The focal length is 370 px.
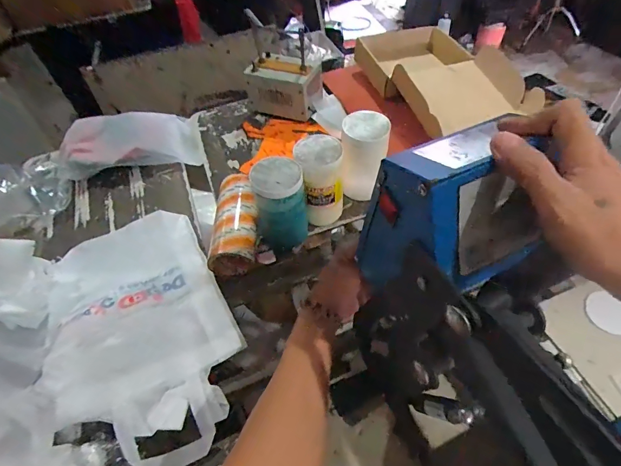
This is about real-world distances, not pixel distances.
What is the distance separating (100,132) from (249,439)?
2.784 feet

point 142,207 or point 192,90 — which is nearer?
point 142,207

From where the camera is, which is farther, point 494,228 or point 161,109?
point 161,109

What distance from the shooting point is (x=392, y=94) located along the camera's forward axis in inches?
37.65

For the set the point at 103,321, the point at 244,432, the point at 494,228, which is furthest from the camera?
the point at 103,321

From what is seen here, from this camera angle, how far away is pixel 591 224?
8.42 inches

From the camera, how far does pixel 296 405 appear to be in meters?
0.394

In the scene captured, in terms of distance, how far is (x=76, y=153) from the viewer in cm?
86.1

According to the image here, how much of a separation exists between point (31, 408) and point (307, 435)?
32.3 centimetres

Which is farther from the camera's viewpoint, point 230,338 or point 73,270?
point 73,270

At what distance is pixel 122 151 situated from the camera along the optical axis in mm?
941

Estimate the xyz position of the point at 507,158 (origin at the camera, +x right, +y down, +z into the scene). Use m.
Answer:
(0.128, -0.049, 0.239)

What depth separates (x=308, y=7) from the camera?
1971 mm

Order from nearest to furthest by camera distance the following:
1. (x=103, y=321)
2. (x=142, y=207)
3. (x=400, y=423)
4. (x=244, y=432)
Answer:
(x=244, y=432) < (x=400, y=423) < (x=103, y=321) < (x=142, y=207)

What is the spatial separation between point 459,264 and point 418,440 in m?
0.360

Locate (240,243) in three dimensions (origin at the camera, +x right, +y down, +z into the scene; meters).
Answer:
(-0.129, 0.020, 0.671)

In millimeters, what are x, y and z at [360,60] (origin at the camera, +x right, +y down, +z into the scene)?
(137, -477, 1011)

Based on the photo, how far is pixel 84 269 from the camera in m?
0.728

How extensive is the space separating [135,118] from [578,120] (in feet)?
3.261

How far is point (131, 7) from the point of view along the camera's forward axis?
54.43 inches

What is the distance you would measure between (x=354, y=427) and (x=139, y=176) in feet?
2.381

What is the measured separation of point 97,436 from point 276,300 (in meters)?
0.368

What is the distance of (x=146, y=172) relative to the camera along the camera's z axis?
89.6 cm
